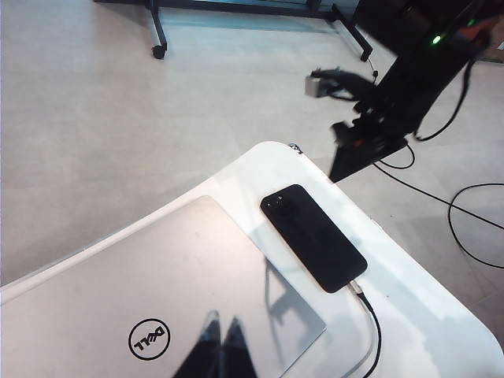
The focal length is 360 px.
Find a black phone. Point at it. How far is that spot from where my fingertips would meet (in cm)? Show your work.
Where the fingertips would meet: at (223, 333), depth ≈ 9.5 cm
Black phone: at (315, 236), depth ≈ 49.6 cm
Ahead = object depth - fingertip depth = 49.6 - 9.5 = 40.1 cm
Right of the fingertips ≈ 8.8 cm
Down from the fingertips ≈ 2.7 cm
Straight-line distance = sqrt(ahead^2 + right^2 + down^2) = sqrt(40.1^2 + 8.8^2 + 2.7^2) = 41.1 cm
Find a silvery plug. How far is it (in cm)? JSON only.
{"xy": [359, 287], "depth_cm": 47.2}
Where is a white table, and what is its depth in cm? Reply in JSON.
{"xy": [441, 314], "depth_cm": 48.1}
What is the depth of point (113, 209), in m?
1.218
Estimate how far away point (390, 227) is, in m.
1.454
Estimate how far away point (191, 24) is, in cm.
206.3
